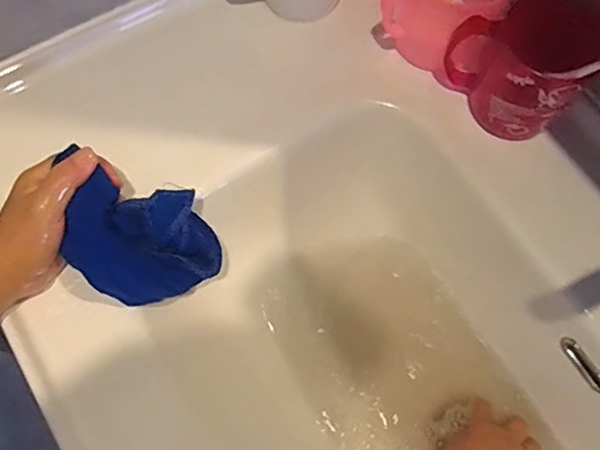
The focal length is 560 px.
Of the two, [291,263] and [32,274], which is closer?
[32,274]

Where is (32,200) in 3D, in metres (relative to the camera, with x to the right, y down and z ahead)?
(-0.188, -0.017, 0.392)

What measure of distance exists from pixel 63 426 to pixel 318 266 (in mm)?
281

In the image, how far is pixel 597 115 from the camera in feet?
1.628

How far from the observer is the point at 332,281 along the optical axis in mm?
589

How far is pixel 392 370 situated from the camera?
56.9cm

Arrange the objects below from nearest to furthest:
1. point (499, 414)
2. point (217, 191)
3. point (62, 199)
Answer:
point (62, 199) < point (217, 191) < point (499, 414)

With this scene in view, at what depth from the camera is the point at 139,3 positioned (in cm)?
52.8

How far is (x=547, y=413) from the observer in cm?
55.1

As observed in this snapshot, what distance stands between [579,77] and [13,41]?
46.4cm

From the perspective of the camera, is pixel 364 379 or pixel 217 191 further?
pixel 364 379

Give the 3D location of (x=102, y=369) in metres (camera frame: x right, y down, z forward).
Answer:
(-0.152, 0.111, 0.429)

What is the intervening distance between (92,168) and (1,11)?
0.173 metres

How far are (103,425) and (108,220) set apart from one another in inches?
5.98

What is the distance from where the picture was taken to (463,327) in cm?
60.7

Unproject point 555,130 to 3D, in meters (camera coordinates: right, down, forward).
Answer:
(0.238, -0.088, 0.521)

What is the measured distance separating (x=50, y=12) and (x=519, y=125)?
0.415 metres

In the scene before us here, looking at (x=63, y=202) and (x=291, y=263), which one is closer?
(x=63, y=202)

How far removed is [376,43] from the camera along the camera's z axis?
547 mm

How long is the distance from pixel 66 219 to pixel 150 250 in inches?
2.49

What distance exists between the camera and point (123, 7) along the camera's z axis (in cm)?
52.4

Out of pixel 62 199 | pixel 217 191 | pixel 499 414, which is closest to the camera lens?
pixel 62 199

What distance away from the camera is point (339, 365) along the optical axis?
559 mm
